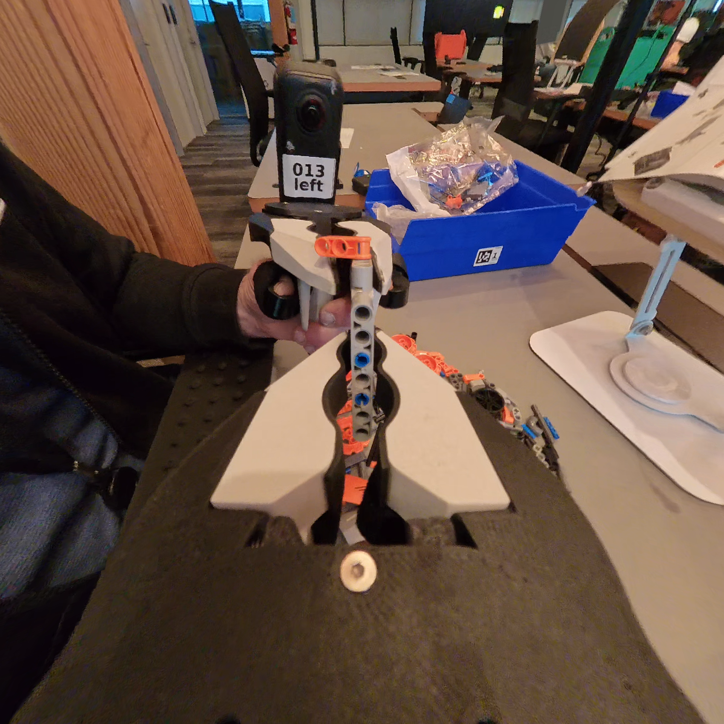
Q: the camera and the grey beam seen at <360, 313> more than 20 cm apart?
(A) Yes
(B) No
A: (B) No
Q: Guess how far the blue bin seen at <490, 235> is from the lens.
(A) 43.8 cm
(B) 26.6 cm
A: (A) 43.8 cm
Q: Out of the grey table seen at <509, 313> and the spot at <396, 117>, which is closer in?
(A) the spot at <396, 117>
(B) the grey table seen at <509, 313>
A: (B) the grey table seen at <509, 313>
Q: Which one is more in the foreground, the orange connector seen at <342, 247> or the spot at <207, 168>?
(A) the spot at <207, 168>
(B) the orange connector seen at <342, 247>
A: (B) the orange connector seen at <342, 247>
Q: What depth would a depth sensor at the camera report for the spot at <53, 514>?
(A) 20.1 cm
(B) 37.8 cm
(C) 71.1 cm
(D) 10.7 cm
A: (A) 20.1 cm
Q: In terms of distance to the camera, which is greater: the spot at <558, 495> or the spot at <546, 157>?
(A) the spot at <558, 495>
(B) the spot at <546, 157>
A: (B) the spot at <546, 157>
